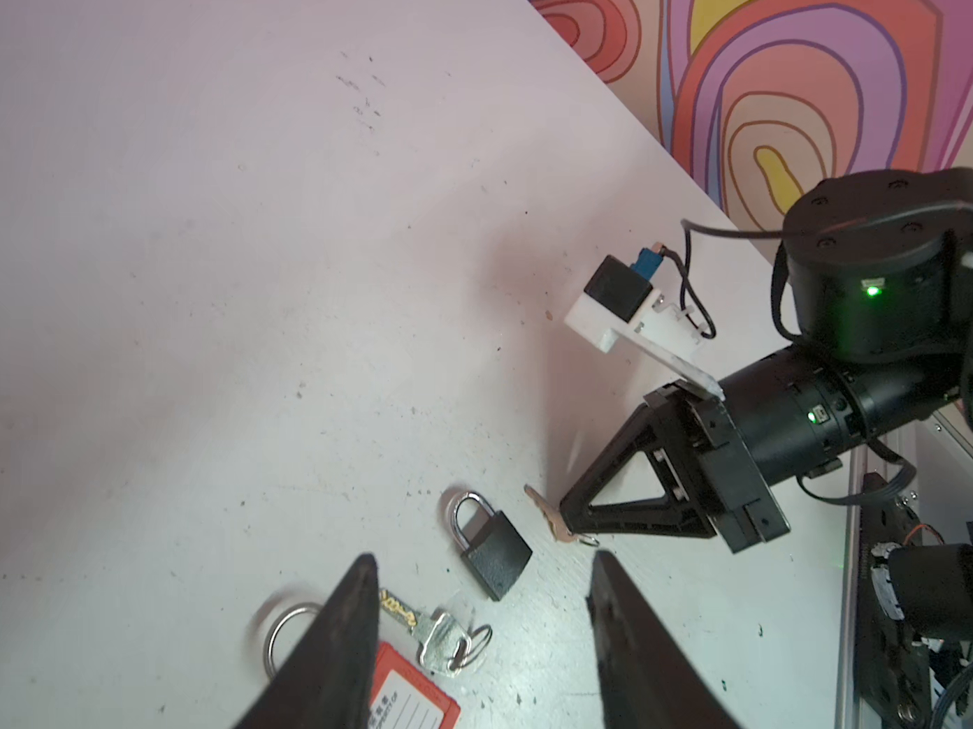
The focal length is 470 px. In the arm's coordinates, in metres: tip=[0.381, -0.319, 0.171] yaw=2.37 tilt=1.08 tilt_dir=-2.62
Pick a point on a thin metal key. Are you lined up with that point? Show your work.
Thin metal key: pixel (449, 646)
Going straight down, the gripper lands at: (323, 605)
Offset right in the picture ≈ 0.063 m
Offset up in the picture ≈ -0.016 m
Picture right, in the arm's axes = (cos(yaw), sin(yaw)) = (cos(2.37), sin(2.37)) = (-0.717, 0.697)
Picture up, in the arm's axes = (-sin(yaw), cos(yaw)) = (-0.697, -0.717)
Move = offset right × picture right + offset up × picture up = 0.063 × (-0.717, 0.697) + (-0.016) × (-0.697, -0.717) = (-0.034, 0.055) m
New position = tip + move = (0.381, -0.319) + (-0.034, 0.055) = (0.347, -0.264) m
Distance to move = √((-0.034)² + 0.055²) = 0.065 m
Lined up (within 0.02 m)? 0.065 ≥ 0.02, so no
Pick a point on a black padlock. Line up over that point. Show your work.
Black padlock: pixel (496, 556)
Going straight down, the gripper lands at: (323, 605)
Offset right in the picture ≈ 0.084 m
Offset up in the picture ≈ 0.021 m
Picture right, in the arm's axes = (cos(yaw), sin(yaw)) = (cos(2.37), sin(2.37)) = (-0.717, 0.697)
Picture up, in the arm's axes = (-sin(yaw), cos(yaw)) = (-0.697, -0.717)
Move = offset right × picture right + offset up × picture up = 0.084 × (-0.717, 0.697) + 0.021 × (-0.697, -0.717) = (-0.075, 0.043) m
New position = tip + move = (0.381, -0.319) + (-0.075, 0.043) = (0.306, -0.276) m
Distance to move = √((-0.075)² + 0.043²) = 0.086 m
Lined up before moving (within 0.02 m)? 0.086 ≥ 0.02, so no
